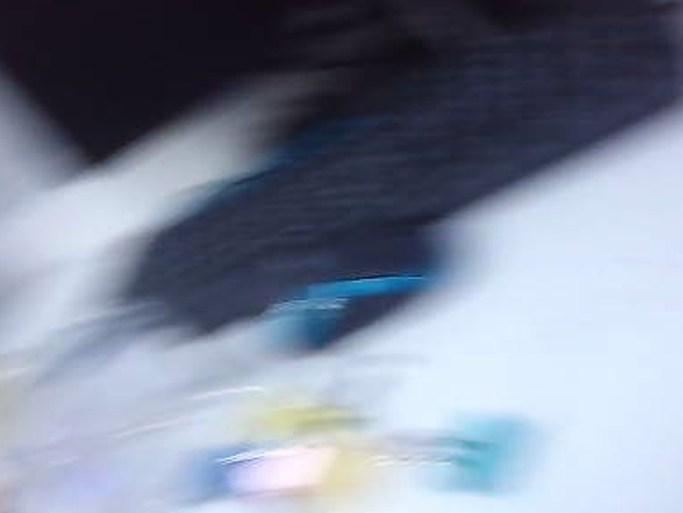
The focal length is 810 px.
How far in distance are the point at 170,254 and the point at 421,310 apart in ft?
0.864

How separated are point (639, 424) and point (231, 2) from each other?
0.387 m

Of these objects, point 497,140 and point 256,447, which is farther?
point 497,140

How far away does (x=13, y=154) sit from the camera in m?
0.792

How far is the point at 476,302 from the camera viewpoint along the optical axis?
340mm

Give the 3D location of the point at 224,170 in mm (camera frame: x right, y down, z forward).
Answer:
(-102, -75, 728)

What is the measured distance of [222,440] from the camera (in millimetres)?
387

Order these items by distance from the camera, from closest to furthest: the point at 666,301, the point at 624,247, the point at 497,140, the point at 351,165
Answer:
the point at 666,301 → the point at 624,247 → the point at 497,140 → the point at 351,165

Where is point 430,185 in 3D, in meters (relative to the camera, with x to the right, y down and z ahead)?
(0.045, -0.036, 0.410)

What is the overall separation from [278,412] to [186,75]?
11.12 inches

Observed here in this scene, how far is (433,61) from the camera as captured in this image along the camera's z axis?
1.842ft

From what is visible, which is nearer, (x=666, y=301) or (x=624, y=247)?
(x=666, y=301)

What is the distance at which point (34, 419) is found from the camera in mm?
570

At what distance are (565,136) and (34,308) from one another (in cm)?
64.1

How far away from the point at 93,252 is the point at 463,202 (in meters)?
0.553

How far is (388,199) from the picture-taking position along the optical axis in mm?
427

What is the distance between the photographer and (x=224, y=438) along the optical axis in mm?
387

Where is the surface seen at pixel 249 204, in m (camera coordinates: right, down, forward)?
(-0.061, -0.034, 0.546)

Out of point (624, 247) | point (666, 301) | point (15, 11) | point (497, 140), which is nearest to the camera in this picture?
point (666, 301)

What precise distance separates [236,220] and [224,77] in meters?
0.098

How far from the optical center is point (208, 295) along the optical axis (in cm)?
48.8

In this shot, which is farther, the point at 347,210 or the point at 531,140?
the point at 347,210

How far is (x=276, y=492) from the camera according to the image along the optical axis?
32.2 cm
